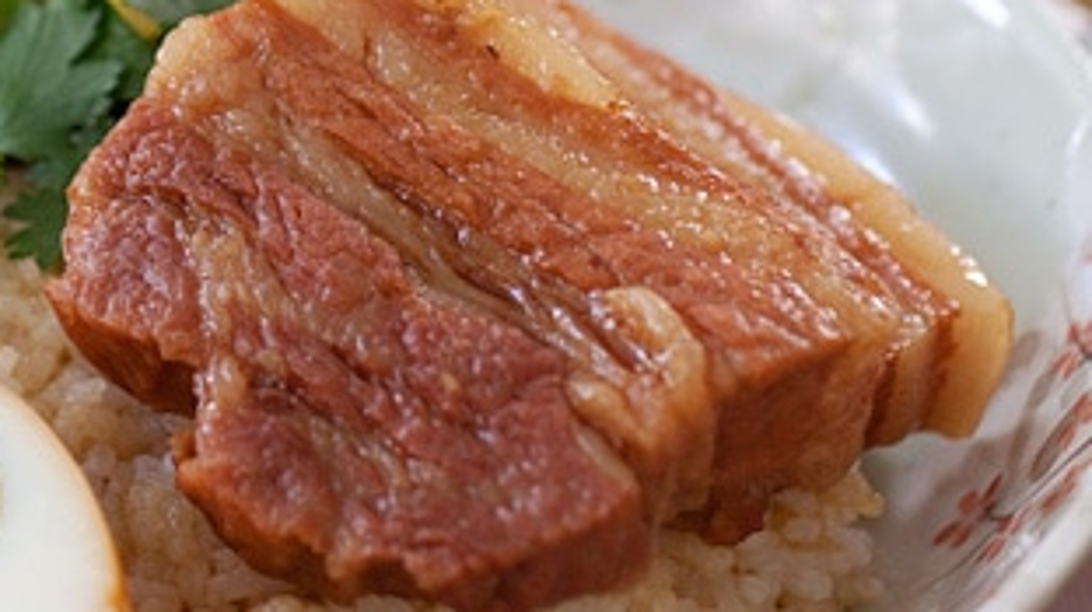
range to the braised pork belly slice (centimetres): 44.5
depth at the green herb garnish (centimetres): 49.1
